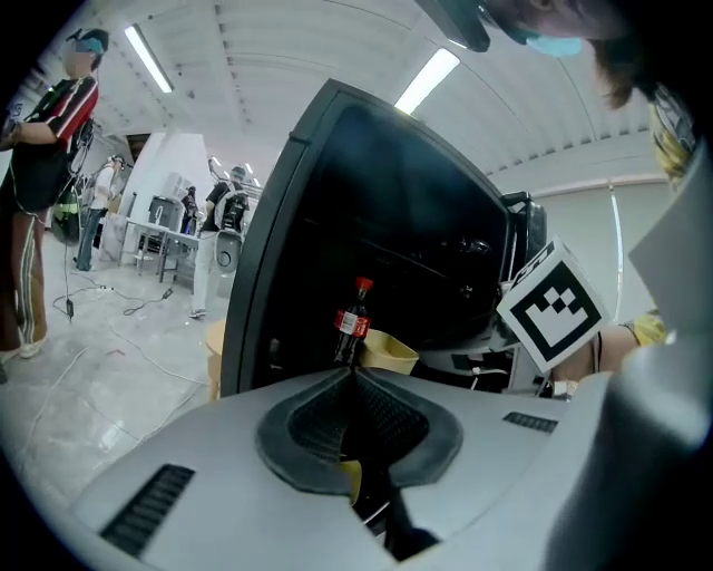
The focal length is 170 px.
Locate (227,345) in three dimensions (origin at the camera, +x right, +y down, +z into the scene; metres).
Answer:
(-0.119, 0.055, 0.131)

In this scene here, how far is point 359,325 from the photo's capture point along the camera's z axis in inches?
10.03

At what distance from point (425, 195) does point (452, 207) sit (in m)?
0.051

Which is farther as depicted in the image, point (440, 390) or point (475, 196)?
point (475, 196)

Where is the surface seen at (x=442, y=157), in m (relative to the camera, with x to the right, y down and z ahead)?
(0.107, -0.158, 0.162)

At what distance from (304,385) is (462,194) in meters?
0.288

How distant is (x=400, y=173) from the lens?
7.63 inches

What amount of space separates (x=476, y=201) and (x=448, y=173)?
0.069 meters

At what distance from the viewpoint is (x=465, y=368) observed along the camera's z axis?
14.9 cm

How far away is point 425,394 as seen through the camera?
6.8 centimetres

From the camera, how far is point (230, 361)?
13.1cm

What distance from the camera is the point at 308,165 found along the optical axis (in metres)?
0.129

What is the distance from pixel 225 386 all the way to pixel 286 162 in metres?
0.227

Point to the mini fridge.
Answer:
(379, 212)

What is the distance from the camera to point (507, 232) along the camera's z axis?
0.218 m

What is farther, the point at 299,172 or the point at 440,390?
the point at 299,172

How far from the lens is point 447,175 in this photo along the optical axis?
18.2 centimetres

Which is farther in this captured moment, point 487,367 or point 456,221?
point 456,221
